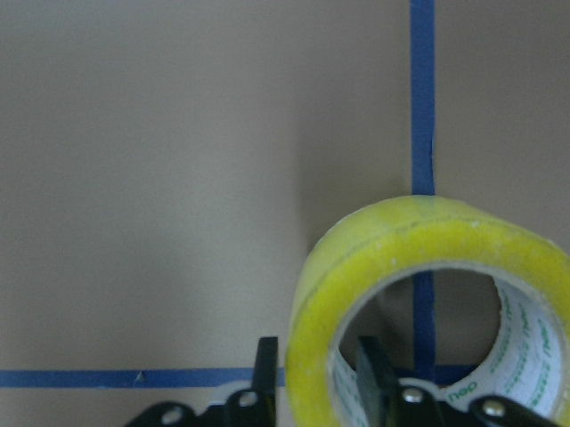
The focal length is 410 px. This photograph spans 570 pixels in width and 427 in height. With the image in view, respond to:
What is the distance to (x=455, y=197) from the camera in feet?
0.595

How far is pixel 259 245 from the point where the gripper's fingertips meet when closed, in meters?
0.059

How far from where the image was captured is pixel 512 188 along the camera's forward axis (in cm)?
17.9

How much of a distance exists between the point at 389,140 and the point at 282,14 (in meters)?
0.071

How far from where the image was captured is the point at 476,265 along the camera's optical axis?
13.5 cm

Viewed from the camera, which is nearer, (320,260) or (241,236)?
(320,260)

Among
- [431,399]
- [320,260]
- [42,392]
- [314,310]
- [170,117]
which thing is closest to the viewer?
[431,399]

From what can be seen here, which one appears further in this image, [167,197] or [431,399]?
[167,197]

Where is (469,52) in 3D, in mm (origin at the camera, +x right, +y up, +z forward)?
(76, 67, 173)

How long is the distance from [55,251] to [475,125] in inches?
8.01

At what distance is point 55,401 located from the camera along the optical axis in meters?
0.216

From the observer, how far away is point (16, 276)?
207mm

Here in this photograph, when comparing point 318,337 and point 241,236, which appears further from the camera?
point 241,236

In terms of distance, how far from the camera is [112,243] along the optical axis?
0.655 ft

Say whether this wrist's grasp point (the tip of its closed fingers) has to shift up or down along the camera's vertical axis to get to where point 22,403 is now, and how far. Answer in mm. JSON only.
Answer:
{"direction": "down", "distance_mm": 43}

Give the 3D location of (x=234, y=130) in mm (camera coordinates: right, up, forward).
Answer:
(-23, 37, 186)

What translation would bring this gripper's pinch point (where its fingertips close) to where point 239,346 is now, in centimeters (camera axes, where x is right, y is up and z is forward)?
(-3.5, -0.7, 4.1)

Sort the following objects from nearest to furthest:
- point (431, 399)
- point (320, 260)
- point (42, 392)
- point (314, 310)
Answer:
point (431, 399), point (314, 310), point (320, 260), point (42, 392)

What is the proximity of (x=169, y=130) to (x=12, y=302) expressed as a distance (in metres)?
0.121

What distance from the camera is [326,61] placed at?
0.585 feet

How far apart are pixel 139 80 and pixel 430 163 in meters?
0.135

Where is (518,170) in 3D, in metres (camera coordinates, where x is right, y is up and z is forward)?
(0.100, 0.019, 0.178)

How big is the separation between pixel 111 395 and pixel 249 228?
11.5 cm

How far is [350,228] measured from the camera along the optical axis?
0.176 metres

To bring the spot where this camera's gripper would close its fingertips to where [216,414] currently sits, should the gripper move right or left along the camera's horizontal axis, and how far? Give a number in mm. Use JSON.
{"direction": "left", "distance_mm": 30}

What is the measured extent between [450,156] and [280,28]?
0.302 feet

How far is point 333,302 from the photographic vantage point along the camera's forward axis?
0.138m
